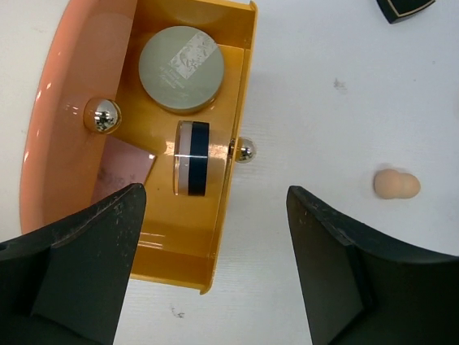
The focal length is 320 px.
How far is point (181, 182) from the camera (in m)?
0.247
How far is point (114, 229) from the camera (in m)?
0.113
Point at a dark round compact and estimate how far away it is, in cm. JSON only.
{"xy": [192, 158], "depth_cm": 24.1}
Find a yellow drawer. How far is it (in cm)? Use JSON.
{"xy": [231, 76], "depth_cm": 30.7}
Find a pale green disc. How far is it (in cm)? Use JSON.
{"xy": [180, 68], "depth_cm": 27.9}
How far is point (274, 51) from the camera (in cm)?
41.9
